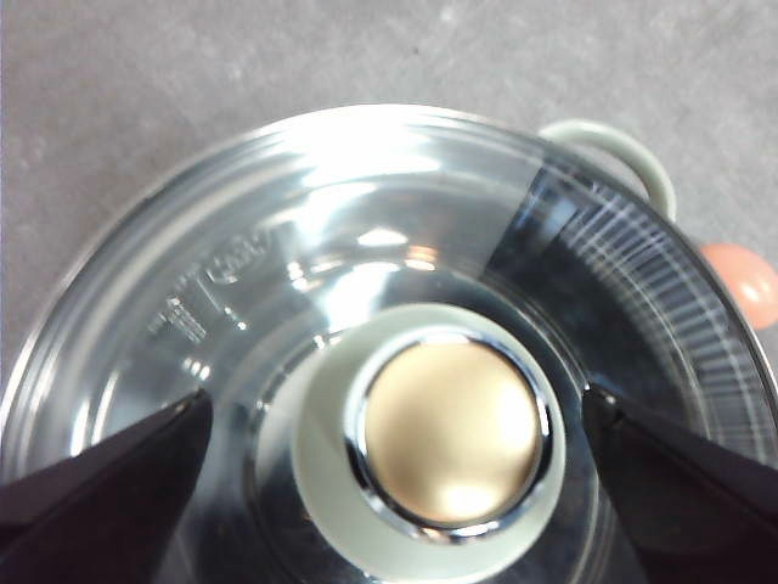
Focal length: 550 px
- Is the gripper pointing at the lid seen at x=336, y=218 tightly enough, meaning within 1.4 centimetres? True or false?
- False
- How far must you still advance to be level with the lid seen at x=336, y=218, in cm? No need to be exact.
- 10 centimetres
